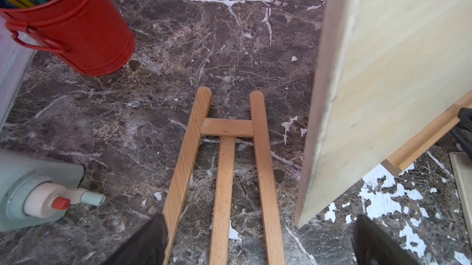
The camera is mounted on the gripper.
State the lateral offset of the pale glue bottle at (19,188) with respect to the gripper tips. left: 19.8cm
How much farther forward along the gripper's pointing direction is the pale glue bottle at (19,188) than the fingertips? 6.1cm
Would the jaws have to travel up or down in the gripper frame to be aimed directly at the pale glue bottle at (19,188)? down
